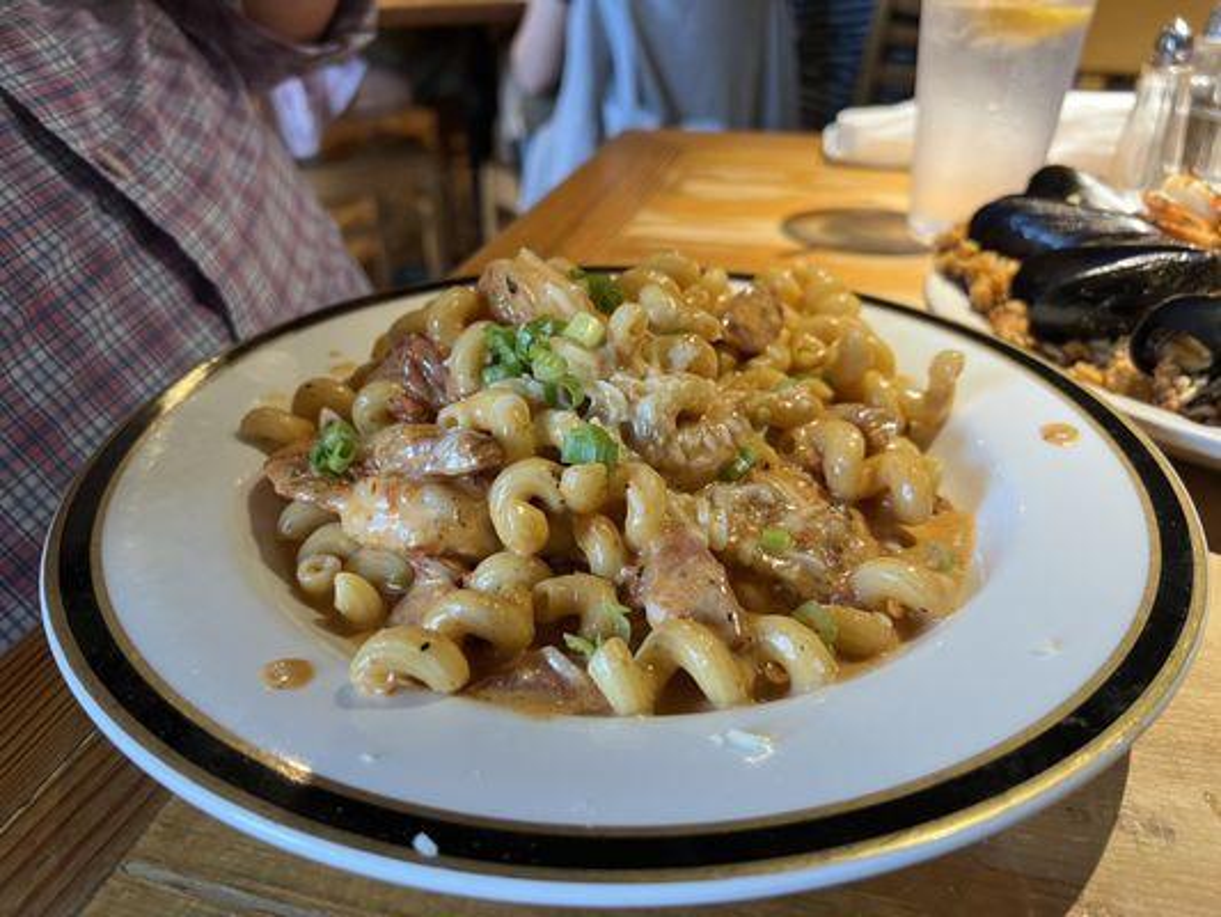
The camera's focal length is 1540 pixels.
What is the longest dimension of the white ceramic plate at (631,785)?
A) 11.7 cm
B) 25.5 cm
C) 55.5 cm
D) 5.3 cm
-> B) 25.5 cm
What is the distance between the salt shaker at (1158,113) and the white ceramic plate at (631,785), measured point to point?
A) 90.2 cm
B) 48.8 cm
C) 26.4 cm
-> B) 48.8 cm
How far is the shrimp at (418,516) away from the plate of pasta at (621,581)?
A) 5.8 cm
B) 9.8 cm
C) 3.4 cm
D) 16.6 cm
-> A) 5.8 cm
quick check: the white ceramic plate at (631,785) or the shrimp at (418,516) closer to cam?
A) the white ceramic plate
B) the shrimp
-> A) the white ceramic plate
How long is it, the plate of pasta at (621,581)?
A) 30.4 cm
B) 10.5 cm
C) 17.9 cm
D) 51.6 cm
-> A) 30.4 cm
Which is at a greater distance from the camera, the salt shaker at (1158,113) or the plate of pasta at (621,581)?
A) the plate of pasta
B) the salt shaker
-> B) the salt shaker
